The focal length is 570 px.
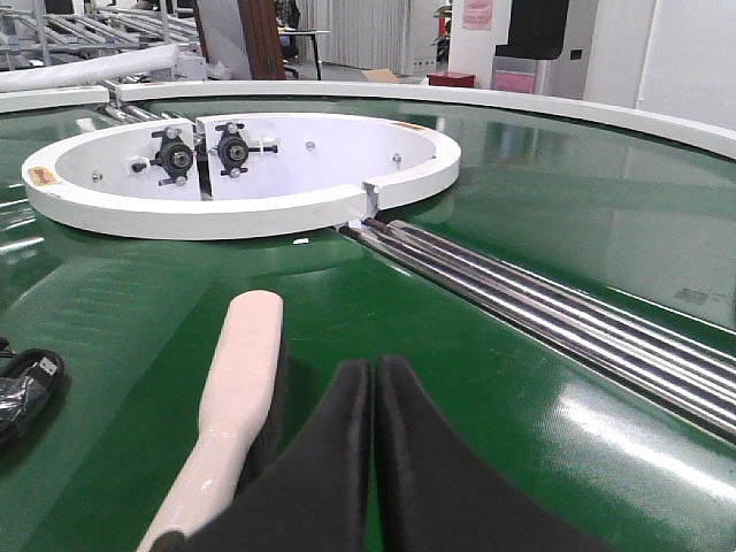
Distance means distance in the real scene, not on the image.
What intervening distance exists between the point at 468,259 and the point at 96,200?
1.369 ft

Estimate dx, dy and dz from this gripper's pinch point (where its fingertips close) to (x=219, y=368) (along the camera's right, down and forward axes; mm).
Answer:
(-86, 34, 204)

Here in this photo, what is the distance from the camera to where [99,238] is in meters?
0.632

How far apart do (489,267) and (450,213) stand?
0.565 ft

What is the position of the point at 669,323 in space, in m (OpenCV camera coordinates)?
(0.252, 0.056, 0.481)

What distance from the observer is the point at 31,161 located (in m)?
0.780

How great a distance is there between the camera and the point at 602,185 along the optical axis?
0.861 metres

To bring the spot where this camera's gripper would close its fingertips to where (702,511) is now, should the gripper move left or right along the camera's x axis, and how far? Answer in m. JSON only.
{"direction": "right", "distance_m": 0.175}

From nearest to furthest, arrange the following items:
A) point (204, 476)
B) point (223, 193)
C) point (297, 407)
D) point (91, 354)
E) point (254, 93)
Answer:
point (204, 476) → point (297, 407) → point (91, 354) → point (223, 193) → point (254, 93)

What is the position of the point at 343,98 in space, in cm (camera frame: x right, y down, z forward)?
(-7.5, -46.0, 165.1)

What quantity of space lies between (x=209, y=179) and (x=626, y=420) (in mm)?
927

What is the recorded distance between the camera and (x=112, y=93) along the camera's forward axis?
1454 mm

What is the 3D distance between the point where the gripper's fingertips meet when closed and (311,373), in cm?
30.2

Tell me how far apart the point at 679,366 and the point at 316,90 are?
4.657 feet

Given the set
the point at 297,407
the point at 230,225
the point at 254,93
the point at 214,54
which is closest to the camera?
the point at 297,407

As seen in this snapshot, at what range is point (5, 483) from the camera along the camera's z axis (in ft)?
1.035

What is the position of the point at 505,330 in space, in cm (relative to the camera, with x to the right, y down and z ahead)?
(11.2, 6.1, 46.9)

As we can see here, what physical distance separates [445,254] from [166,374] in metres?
0.319

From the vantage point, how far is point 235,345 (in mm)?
343

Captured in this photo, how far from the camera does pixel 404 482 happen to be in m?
0.075

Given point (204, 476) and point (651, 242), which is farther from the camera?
point (651, 242)

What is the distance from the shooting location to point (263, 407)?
29.5 cm

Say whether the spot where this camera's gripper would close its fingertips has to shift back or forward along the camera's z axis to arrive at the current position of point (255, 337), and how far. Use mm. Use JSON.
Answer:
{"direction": "forward", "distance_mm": 230}

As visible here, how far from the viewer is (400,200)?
2.386ft

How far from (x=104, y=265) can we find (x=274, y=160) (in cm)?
61.8

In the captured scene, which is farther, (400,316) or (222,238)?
(222,238)

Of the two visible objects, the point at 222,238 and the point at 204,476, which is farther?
the point at 222,238
